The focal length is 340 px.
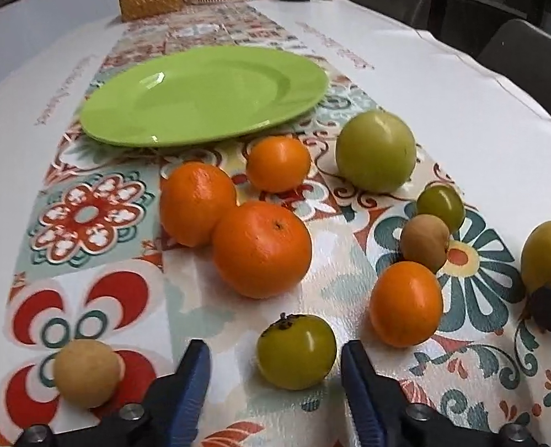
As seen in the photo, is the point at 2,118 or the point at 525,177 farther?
the point at 2,118

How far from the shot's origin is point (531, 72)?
0.369 m

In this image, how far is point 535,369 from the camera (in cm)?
11.6

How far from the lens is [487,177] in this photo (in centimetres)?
21.8

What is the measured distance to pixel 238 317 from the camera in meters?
0.141

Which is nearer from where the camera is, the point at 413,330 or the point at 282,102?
the point at 413,330

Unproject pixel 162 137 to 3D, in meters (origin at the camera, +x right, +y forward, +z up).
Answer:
(-0.074, 0.212, 0.058)

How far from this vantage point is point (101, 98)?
27.2cm

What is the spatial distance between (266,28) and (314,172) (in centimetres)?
41.2

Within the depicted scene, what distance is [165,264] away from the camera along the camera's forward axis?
0.161m

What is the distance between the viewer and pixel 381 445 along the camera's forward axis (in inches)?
2.52

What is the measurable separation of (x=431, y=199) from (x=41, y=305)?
8.27 inches

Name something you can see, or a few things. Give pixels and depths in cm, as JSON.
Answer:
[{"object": "small green persimmon", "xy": [297, 352], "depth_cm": 10.7}, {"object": "empty green plate", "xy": [204, 95], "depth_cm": 28.7}, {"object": "brown round fruit", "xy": [89, 373], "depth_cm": 10.1}, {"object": "large green apple", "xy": [375, 151], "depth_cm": 17.6}]

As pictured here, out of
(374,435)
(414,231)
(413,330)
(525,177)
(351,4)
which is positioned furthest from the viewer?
(351,4)

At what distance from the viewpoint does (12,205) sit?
0.201m

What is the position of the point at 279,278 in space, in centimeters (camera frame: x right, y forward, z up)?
(0.2, 13.0, -2.1)

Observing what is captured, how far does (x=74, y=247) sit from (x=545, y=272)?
0.814ft

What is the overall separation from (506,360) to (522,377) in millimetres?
12
